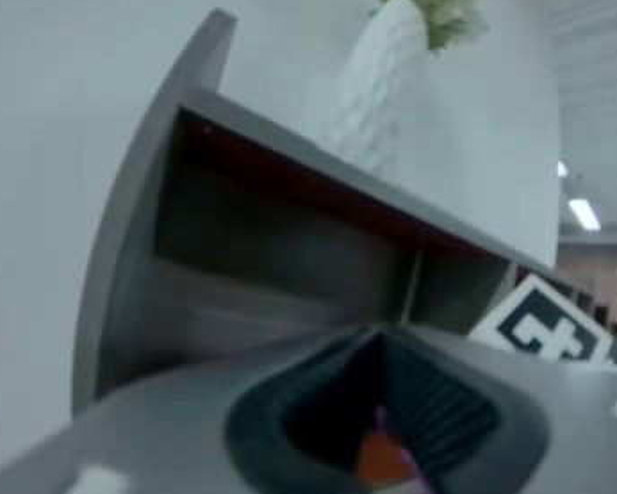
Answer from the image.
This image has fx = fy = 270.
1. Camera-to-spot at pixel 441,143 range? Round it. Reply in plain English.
The spot at pixel 441,143 appears at a camera distance of 14 in.
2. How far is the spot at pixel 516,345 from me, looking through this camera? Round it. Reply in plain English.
The distance from the camera to the spot at pixel 516,345 is 4 in.
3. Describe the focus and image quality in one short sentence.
The image is soft and somewhat blurry, with a strongly tilted, distorted view.
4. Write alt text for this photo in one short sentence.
A tilted wrist-camera view of a grey shelf unit with a white vase of greenery on top and a dark gripper in the foreground.
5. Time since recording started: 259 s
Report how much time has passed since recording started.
259 seconds
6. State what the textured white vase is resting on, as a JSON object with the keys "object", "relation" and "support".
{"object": "textured white vase", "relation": "on", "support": "top of the grey shelf unit"}
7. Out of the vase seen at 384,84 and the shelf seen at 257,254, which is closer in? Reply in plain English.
Of the vase seen at 384,84 and the shelf seen at 257,254, the shallower in depth is the vase.
